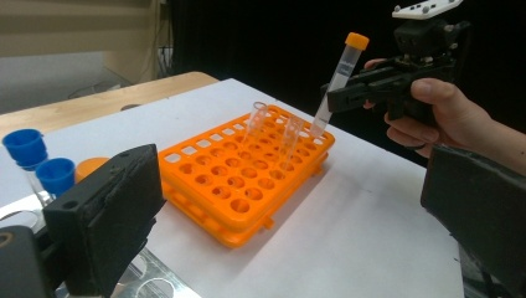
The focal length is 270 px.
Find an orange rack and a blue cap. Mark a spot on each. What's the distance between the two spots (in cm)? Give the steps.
Orange rack: pixel (231, 183), depth ~ 27.8 cm
Blue cap: pixel (22, 142), depth ~ 14.3 cm
Difference across the image ~ 10.4 cm
Depth difference = 27.8 - 14.3 = 13.5 cm
Straight-line distance = sqrt(difference across the image**2 + depth difference**2) = sqrt(10.4**2 + 13.5**2) = 17.0 cm
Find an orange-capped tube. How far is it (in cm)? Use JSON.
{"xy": [356, 41], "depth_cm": 26.4}
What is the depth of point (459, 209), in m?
0.08
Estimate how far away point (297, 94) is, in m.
1.22
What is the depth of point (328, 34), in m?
1.05
